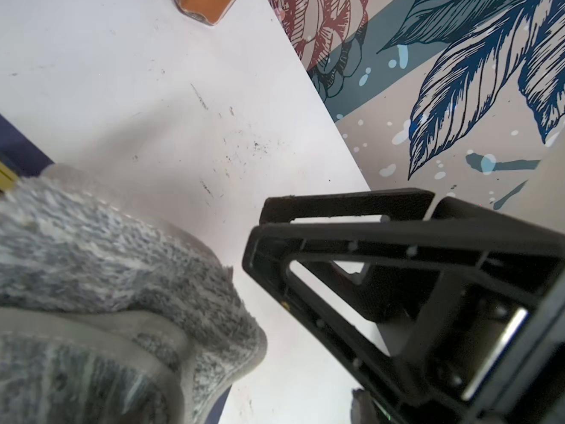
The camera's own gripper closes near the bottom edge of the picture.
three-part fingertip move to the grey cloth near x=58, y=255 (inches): left by 2.5; up by 1.7; forward by 0.7
